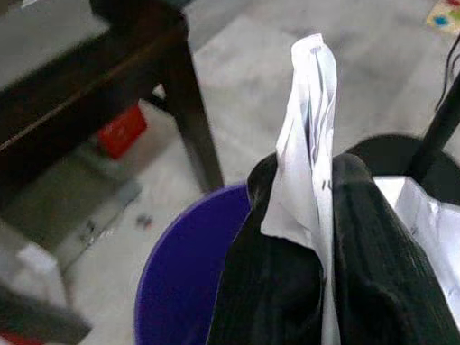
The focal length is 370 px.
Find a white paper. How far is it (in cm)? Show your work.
Pixel: (299, 212)
Edges: (269, 200), (331, 199)
Apparent size = √((331 − 269)² + (200 − 199)²) = 62 px
Physical size ≈ 1.2 cm
Distance = focal length × physical size ÷ apparent size = 370 × 1.2 ÷ 62 = 7.2 cm
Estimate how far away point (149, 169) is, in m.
0.810
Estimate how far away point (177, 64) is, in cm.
45.9
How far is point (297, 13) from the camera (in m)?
1.090
